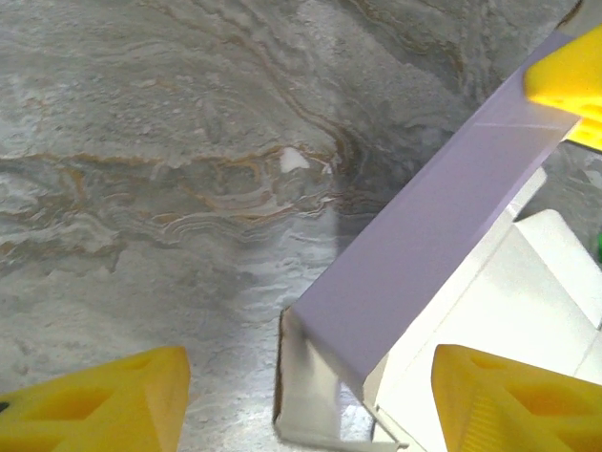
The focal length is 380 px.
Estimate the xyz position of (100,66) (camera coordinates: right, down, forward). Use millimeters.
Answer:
(-120, -95, 222)

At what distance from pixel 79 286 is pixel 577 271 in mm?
398

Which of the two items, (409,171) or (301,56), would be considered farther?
(409,171)

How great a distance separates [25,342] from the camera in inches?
7.59

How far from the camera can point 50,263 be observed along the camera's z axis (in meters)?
0.201

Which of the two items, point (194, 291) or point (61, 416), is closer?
point (61, 416)

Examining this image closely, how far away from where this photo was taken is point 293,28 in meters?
0.278

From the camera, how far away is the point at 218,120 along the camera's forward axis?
24.7 centimetres

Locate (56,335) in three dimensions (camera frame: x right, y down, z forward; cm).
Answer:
(-13.0, 5.8, 19.8)

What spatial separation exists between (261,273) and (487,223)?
144mm

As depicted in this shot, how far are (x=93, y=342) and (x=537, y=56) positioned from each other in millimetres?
276

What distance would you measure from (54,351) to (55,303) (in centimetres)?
2.5

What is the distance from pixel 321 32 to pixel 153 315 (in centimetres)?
23.7

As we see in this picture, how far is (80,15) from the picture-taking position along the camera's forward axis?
221 millimetres

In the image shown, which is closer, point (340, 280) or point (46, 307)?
point (340, 280)

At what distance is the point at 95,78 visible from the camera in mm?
220

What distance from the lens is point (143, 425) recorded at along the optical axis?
2.75 inches

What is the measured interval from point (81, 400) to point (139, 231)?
0.161 meters

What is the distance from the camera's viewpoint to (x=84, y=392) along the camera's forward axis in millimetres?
71

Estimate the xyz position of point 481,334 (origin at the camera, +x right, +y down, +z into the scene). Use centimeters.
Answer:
(14.5, 8.7, 29.8)

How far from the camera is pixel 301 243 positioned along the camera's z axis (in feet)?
0.855

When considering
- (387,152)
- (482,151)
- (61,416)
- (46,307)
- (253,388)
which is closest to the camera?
(61,416)

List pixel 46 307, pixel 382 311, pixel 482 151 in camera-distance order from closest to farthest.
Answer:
pixel 382 311 < pixel 482 151 < pixel 46 307
